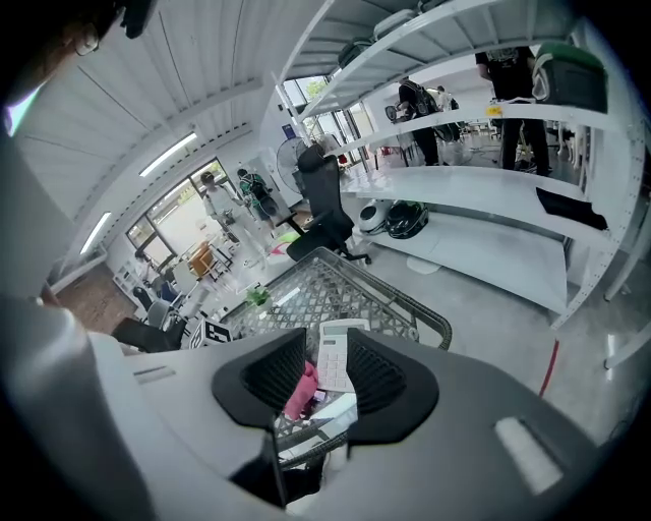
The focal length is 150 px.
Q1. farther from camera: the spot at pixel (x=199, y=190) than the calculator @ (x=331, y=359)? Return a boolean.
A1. true

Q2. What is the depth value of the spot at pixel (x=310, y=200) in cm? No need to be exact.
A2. 141 centimeters or so.

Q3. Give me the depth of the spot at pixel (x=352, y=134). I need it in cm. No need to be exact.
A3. Close to 146 centimeters.

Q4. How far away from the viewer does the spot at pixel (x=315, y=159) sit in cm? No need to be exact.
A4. Its depth is about 110 centimeters.

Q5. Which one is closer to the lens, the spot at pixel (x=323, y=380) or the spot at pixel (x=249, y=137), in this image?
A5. The closer one is the spot at pixel (x=323, y=380).

